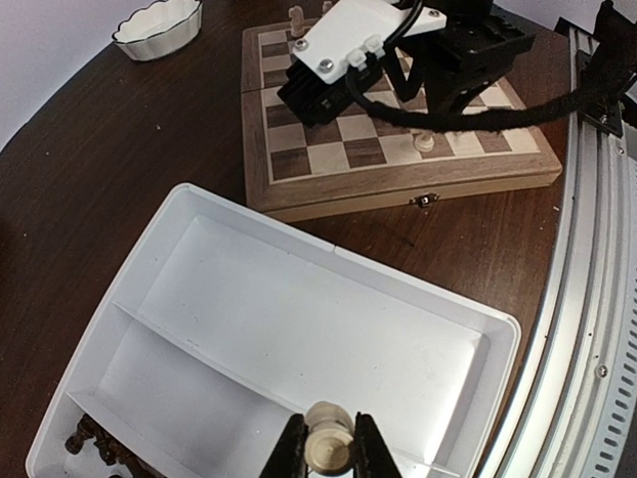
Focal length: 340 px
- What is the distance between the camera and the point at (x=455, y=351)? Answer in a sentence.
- The camera is separated from the point at (x=455, y=351) by 8.7 in.
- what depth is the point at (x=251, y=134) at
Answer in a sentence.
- Measured from the camera, the point at (x=251, y=134) is 11.5 in away.
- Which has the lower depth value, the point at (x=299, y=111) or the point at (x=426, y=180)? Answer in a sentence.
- Comparing how far the point at (x=299, y=111) and the point at (x=426, y=180) are from the camera, the nearer is the point at (x=299, y=111).
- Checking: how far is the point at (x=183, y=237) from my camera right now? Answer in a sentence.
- The camera sees the point at (x=183, y=237) at a depth of 10.7 in.
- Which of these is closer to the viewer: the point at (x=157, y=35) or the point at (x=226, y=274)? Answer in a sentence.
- Between the point at (x=226, y=274) and the point at (x=157, y=35), the nearer to the camera turns out to be the point at (x=226, y=274).
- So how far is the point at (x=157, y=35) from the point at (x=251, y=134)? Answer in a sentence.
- From the point at (x=157, y=35) to the point at (x=251, y=134) it is 9.8 in.
